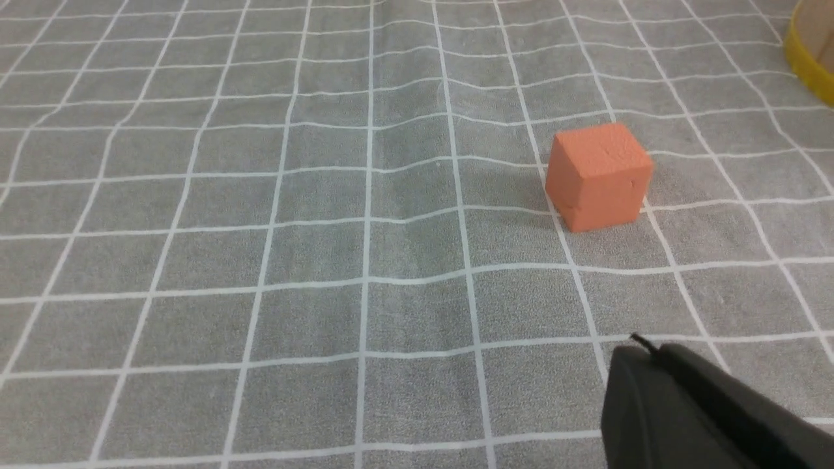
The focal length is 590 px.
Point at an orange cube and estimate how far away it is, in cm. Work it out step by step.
Location: (601, 165)
Edges: (545, 186), (652, 167)
Size in the image = sqrt((652 - 545)**2 + (186 - 167)**2) = 109 px
Real size ~ 5.1 cm
Distance = focal length * real size / size in the image = 590 * 5.1 / 109 = 27.6 cm
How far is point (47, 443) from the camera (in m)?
0.211
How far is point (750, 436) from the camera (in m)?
0.086
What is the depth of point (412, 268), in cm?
26.8
